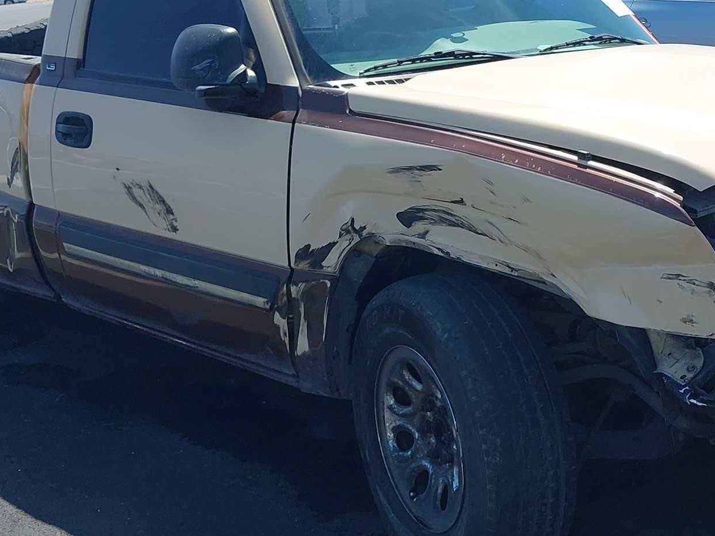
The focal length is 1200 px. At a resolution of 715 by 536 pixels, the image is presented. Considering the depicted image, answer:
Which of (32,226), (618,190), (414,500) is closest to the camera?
(618,190)

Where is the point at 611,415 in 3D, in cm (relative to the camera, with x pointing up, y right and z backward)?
(-48, 83, -389)

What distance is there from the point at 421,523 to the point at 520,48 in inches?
64.8

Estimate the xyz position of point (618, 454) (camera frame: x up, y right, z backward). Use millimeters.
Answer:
(-556, 778, -3535)

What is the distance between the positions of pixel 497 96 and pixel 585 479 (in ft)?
4.99

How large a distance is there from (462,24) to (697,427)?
1.73 metres

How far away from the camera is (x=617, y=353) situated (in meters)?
3.31

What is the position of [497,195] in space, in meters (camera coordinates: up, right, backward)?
(0.19, 0.36, -3.10)

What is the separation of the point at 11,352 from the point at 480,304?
3.49 m

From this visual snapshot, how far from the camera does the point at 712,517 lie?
12.5 ft

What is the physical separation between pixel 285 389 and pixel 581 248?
2574mm

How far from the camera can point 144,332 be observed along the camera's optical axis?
467cm

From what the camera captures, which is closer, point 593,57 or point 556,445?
point 556,445

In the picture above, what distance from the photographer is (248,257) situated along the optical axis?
12.9ft

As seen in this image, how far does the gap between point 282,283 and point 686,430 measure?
1381mm

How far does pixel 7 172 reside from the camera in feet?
16.4

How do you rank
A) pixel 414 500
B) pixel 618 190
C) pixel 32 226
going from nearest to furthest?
pixel 618 190 < pixel 414 500 < pixel 32 226

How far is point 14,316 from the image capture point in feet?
22.0

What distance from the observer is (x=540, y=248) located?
9.90ft

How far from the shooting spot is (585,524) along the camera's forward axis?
386 centimetres

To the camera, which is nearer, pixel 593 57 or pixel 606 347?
pixel 606 347

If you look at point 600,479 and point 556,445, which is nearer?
point 556,445

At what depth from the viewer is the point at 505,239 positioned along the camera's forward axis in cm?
311
